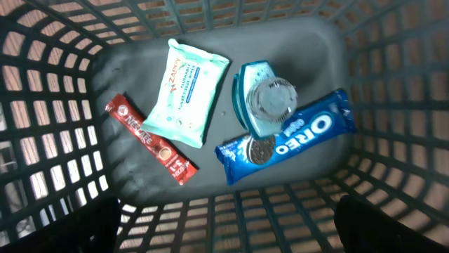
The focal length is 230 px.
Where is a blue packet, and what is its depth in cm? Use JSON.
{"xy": [321, 120], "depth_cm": 31.4}
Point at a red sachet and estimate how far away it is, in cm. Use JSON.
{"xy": [179, 167], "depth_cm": 32.8}
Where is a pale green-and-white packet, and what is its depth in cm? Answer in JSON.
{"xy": [175, 121], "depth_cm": 30.6}
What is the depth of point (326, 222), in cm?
24.3
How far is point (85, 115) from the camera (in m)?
0.295
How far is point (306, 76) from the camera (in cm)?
32.9
